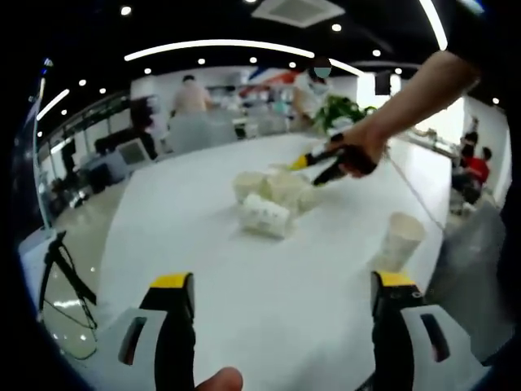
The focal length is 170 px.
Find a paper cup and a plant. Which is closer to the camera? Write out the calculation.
Paper cup: pixel (261, 216), depth ≈ 31.3 cm
Plant: pixel (339, 106), depth ≈ 70.7 cm
Depths: 31.3 < 70.7
Closer: paper cup
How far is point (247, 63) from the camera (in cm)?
400.1
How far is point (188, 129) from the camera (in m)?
0.943
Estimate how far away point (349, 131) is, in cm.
32.5
